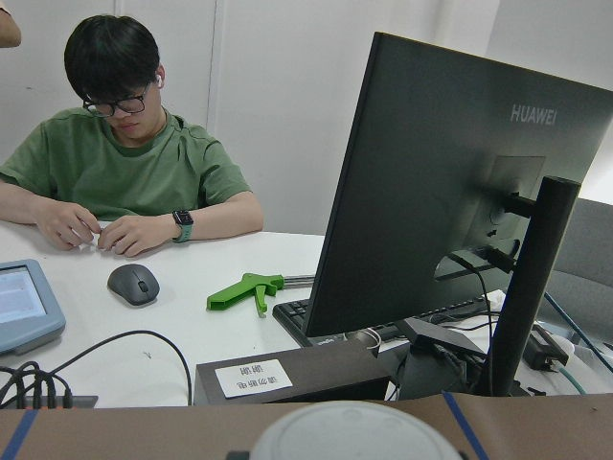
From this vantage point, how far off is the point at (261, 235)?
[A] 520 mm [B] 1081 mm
B

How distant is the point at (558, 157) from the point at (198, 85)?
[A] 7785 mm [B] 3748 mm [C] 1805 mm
C

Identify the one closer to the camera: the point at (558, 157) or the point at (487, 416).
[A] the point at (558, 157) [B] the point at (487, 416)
B

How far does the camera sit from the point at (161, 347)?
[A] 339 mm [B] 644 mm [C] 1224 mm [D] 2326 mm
B

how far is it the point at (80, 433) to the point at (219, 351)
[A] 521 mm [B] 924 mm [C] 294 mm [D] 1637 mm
C

